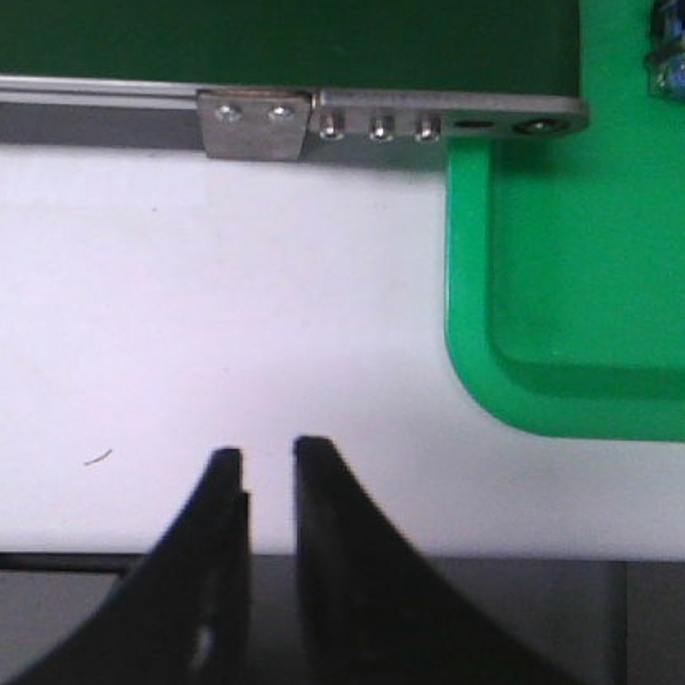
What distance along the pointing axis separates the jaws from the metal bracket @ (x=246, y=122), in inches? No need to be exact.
Approximately 6 inches

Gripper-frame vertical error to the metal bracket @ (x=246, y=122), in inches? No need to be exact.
1 inch up

